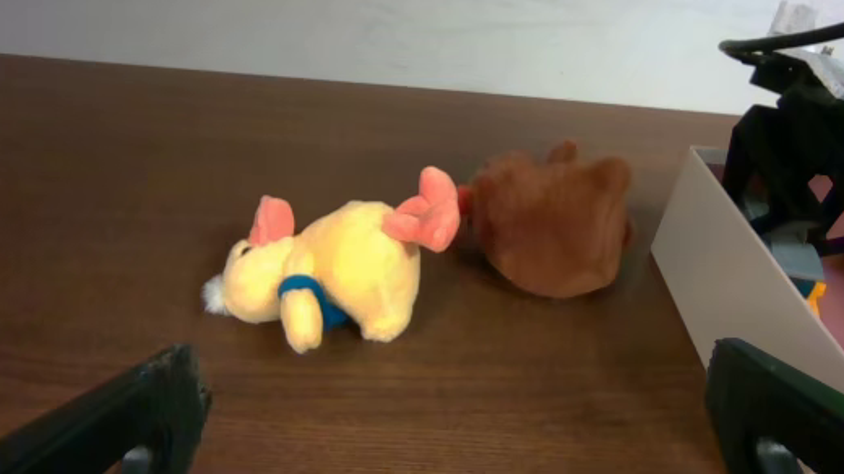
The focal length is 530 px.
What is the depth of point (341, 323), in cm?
31.7
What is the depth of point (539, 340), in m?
0.322
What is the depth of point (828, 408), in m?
0.068
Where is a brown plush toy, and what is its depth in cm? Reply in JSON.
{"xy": [544, 208], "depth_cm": 32.8}
